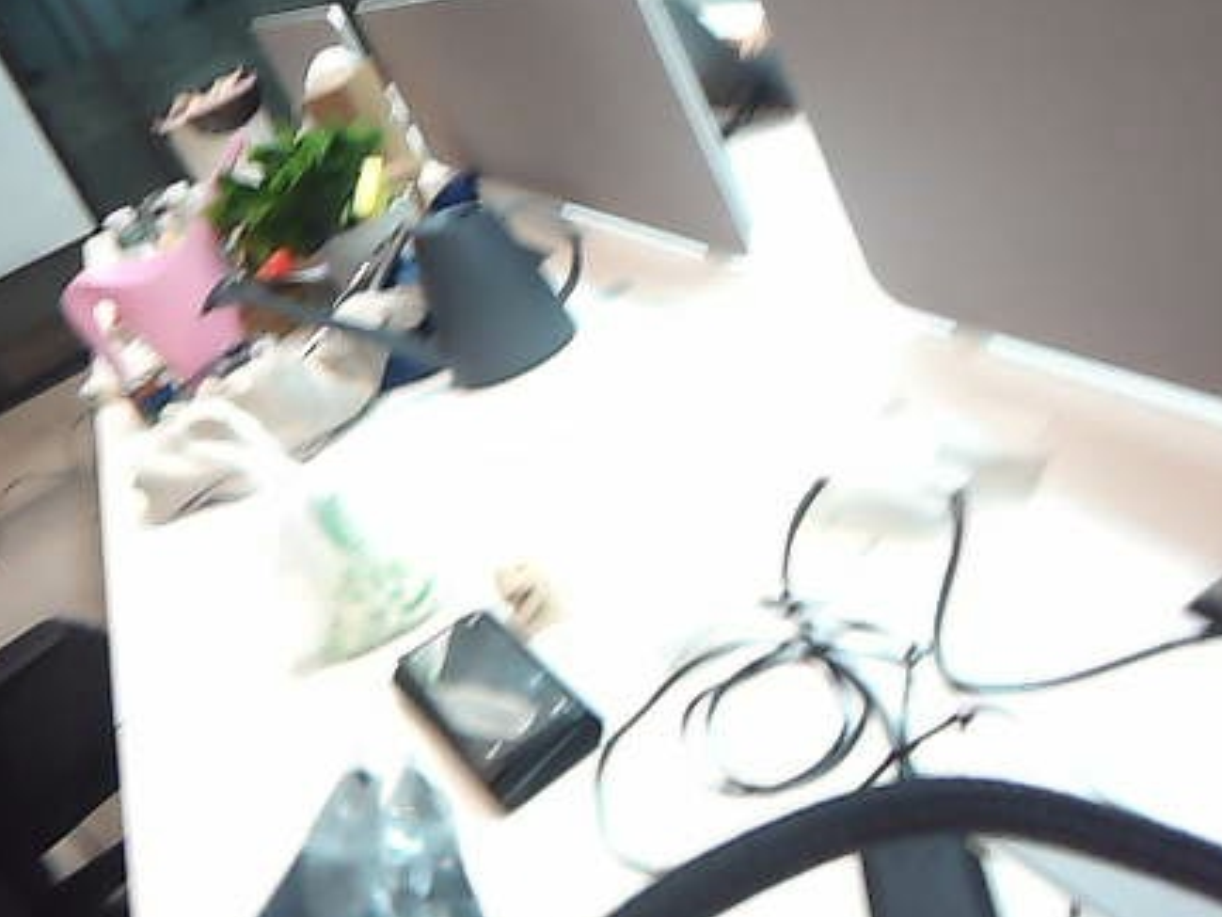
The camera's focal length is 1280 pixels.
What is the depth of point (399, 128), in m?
2.37
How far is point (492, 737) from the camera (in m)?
0.76
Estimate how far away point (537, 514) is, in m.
1.03
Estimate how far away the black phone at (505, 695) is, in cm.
77.2
